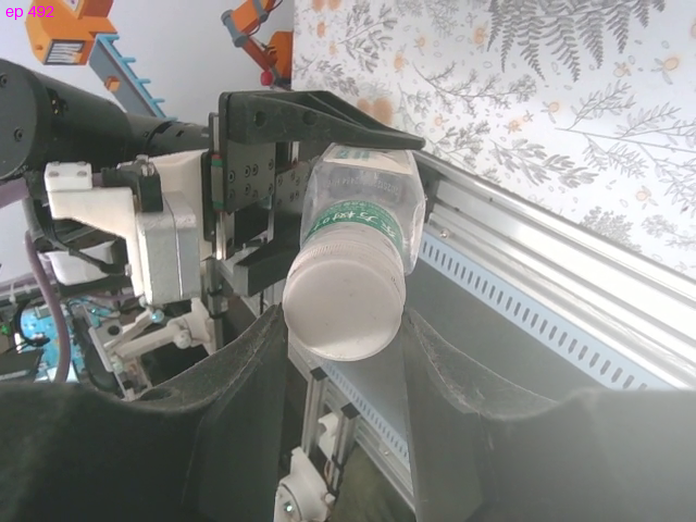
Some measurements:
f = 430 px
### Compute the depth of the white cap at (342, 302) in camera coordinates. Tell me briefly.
Somewhere near 14.0 cm.

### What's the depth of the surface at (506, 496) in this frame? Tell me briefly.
Roughly 5.2 cm from the viewpoint.

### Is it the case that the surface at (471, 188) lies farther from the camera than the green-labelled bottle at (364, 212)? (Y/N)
Y

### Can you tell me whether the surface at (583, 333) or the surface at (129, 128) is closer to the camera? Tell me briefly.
Going with the surface at (129, 128).

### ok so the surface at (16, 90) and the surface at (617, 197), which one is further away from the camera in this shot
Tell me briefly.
The more distant is the surface at (617, 197).

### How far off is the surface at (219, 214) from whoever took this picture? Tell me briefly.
About 24.2 cm.

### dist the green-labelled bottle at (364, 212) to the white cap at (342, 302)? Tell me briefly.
Around 5.5 cm, point to point.

